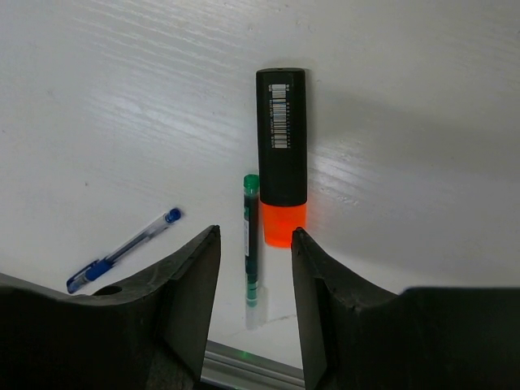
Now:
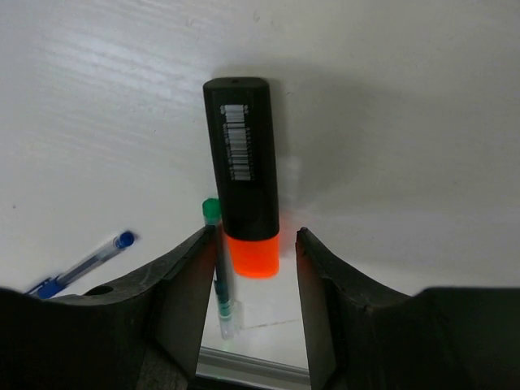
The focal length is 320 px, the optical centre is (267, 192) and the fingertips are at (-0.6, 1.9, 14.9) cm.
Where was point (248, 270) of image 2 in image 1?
[278, 238]
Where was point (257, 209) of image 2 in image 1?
[291, 175]
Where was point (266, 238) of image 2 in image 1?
[297, 205]
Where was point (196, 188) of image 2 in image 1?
[240, 162]
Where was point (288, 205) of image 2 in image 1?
[315, 180]
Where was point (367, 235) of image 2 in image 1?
[381, 210]
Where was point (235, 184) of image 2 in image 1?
[274, 152]
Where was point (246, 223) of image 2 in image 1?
[280, 190]
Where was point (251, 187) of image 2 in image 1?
[287, 155]
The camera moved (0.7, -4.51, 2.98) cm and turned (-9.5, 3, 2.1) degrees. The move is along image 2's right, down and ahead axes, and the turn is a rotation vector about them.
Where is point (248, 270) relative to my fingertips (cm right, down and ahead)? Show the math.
Match in image 1: (278, 238)
Lens distortion: small
Corrected for the turn = (278, 238) rotated by (9.5, -3, -2.1) degrees = (262, 184)
Disparity in y = 184 − 270 = -86 px
Pixels from centre = 184 − 192 = -8 px
Depth = (focal length × move down − pixels from centre × move ahead) / disparity = (320 × (-4.51) − (-8) × 2.98) / (-86) = (-1443.2 − (-23.84)) / (-86) = -1419.36 / (-86) = 16.5 cm
Right of the camera = (x − centre x) × depth / focal length = (248 − 267) × 16.5 / 320 = -1.0 cm
Down from the camera = (y − centre y) × depth / focal length = (270 − 192) × 16.5 / 320 = 4.0 cm
From the fingertips = (right, down, depth) − fingertips = (-1.0, 4.0, 16.5) − (-0.6, 1.9, 14.9) = (-0.4, 2.1, 1.6) cm
Would closing now pinch that exact spot? no
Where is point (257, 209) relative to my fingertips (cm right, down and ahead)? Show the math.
Match in image 1: (291, 175)
Lens distortion: small
Corrected for the turn = (291, 175) rotated by (9.5, -3, -2.1) degrees = (273, 120)
Disparity in y = 120 − 209 = -89 px
Pixels from centre = 120 − 192 = -72 px
Depth = (focal length × move down − pixels from centre × move ahead) / disparity = (320 × (-4.51) − (-72) × 2.98) / (-89) = (-1443.2 − (-214.56)) / (-89) = -1228.64 / (-89) = 13.8 cm
Right of the camera = (x − centre x) × depth / focal length = (257 − 267) × 13.8 / 320 = -0.4 cm
Down from the camera = (y − centre y) × depth / focal length = (209 − 192) × 13.8 / 320 = 0.7 cm
From the fingertips = (right, down, depth) − fingertips = (-0.4, 0.7, 13.8) − (-0.6, 1.9, 14.9) = (0.2, -1.2, -1.1) cm
Would closing now pinch that exact spot? maybe
